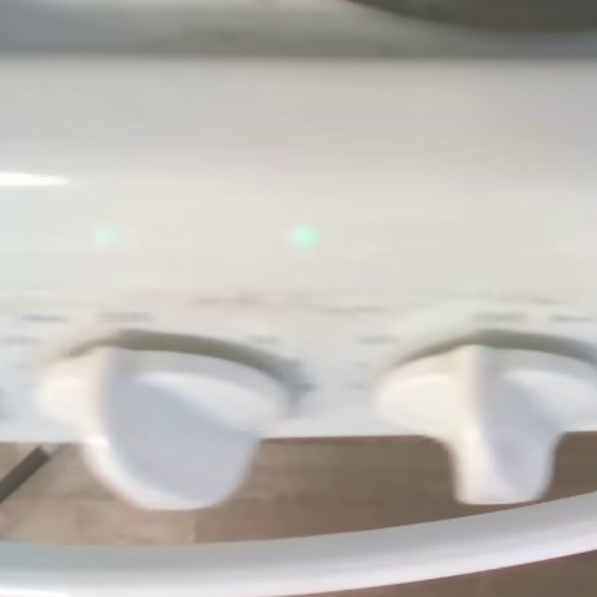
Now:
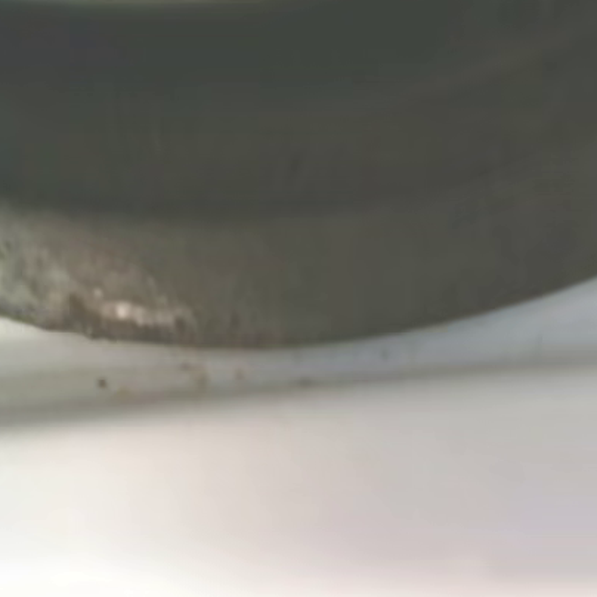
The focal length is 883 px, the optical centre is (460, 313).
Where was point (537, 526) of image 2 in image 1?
out of view
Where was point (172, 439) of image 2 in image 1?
[443, 80]
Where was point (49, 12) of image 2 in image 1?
out of view
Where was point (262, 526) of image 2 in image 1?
[498, 149]
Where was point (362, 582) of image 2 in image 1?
[559, 198]
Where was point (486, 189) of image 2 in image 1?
out of view
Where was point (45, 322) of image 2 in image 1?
out of view
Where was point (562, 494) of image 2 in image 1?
out of view
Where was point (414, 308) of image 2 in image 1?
out of view
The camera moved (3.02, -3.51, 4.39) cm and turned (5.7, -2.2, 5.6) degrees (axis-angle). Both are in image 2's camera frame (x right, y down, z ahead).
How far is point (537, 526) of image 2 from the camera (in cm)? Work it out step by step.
In image 1: out of view, so can't triangulate
Estimated depth ≈ 9.6 cm
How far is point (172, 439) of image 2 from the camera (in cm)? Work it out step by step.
In image 1: (443, 80)
Lens distortion: small
Corrected for the turn = (443, 80) rotated by (-5.7, 2.2, -5.6) degrees = (459, 173)
Parallax in x = 459 − 172 = 287 px
Pixels from centre = 459 − 460 = -1 px
Depth = (focal length × move right − pixels from centre × move ahead) ÷ parallax = (883 × 3.02 − (-1) × 4.39) ÷ 287 = (2666.66 − (-4.39)) ÷ 287 = 2671.05 ÷ 287 = 9.3 cm
